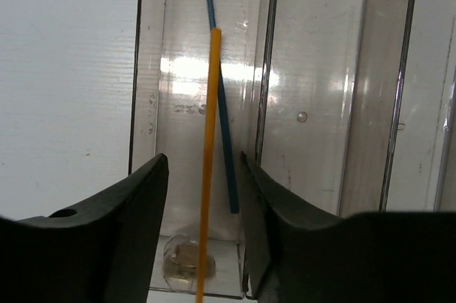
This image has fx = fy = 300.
### Determine the left-right offset of the thin blue utensil located at [221, 92] from the fingertips. In centimetres, please.
1.0cm right to line up with the thin blue utensil located at [221, 92].

### remaining fingertip advance to the thin blue utensil located at [221, 92], in centimetres?
It's 8.7cm.

